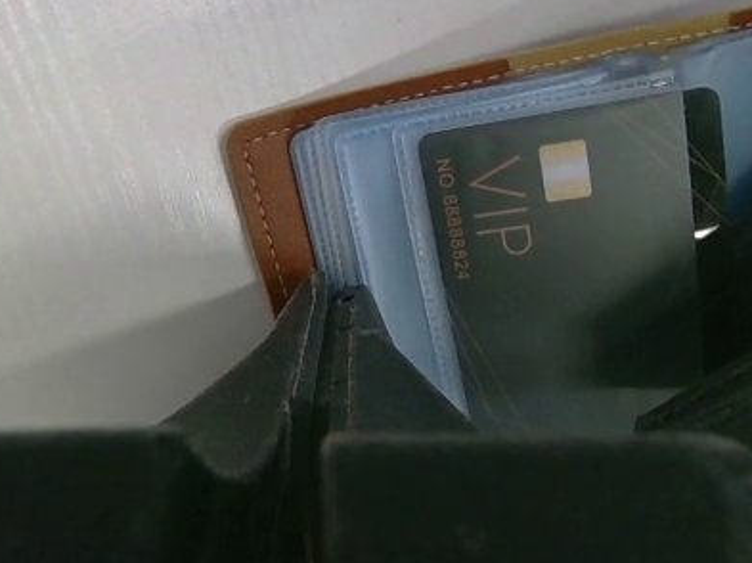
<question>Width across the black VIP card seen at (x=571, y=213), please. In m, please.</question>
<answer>0.048 m</answer>
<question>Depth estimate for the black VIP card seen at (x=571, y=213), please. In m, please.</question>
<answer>0.139 m</answer>
